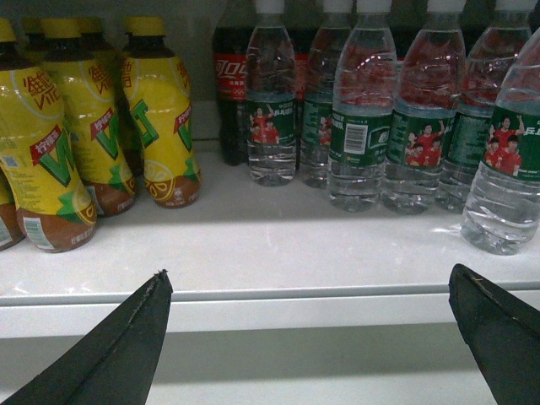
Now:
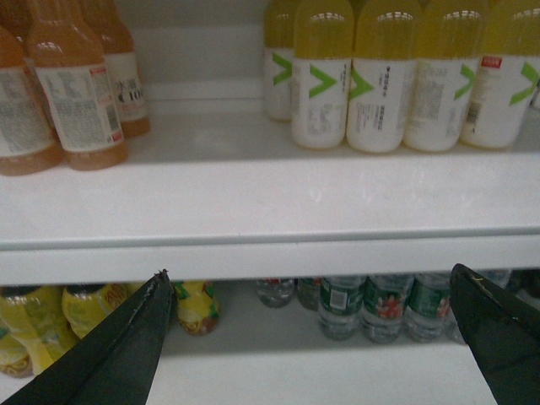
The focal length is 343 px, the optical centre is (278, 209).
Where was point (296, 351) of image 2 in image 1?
[300, 220]
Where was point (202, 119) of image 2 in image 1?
out of view
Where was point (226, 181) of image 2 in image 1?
out of view
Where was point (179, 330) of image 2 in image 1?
[148, 200]
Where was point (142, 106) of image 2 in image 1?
out of view
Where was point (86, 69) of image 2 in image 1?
out of view
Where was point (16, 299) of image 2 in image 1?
out of view
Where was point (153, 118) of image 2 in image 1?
out of view
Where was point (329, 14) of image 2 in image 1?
out of view
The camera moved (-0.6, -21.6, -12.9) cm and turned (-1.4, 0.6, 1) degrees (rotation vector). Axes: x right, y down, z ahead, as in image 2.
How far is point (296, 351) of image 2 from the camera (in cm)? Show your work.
In image 1: (300, 220)
Lens distortion: small
Corrected for the turn = (300, 220) rotated by (1.4, -0.6, -1) degrees = (297, 211)
Parallax in y = 211 - 351 = -140 px
Pixels from centre = 211 - 209 = 2 px
Depth = (focal length * move down - pixels from centre * move ahead) / parallax = (343 * (-21.6) - 2 * (-12.9)) / (-140) = (-7408.8 - (-25.8)) / (-140) = -7383 / (-140) = 52.7 cm
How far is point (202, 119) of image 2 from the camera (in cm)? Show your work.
In image 1: out of view, so can't triangulate
Depth ~ 53.4 cm
